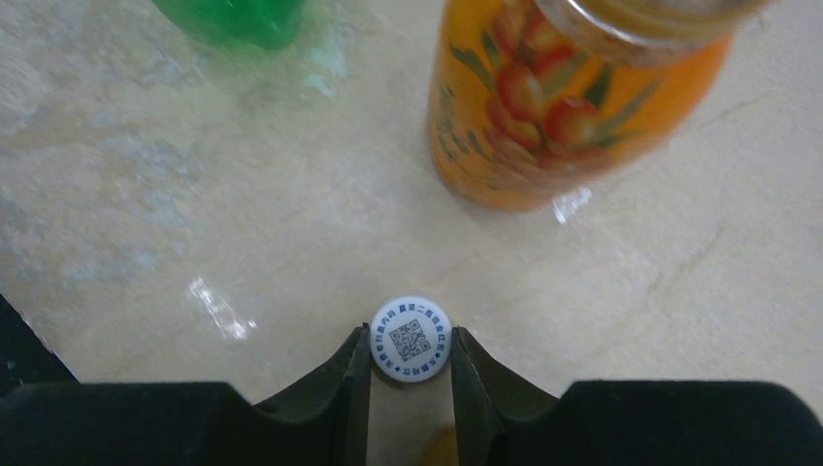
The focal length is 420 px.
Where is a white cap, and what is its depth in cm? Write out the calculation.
Location: (410, 332)
Opposite edges: (411, 295), (411, 382)
Apparent size = 382 − 295 = 87 px
Actual size ≈ 2.8 cm
Depth = focal length × actual size / apparent size = 420 × 2.8 / 87 = 13.5 cm
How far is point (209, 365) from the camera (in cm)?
15.4
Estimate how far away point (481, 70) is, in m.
0.087
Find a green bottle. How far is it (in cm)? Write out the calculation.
Location: (218, 21)
Opposite edges: (177, 25), (299, 25)
Apparent size = 299 − 177 = 122 px
Actual size ≈ 4.3 cm
Depth = focal length × actual size / apparent size = 420 × 4.3 / 122 = 14.8 cm
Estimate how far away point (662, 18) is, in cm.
6.2
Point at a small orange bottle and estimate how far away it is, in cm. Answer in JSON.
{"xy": [573, 78], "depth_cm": 7.5}
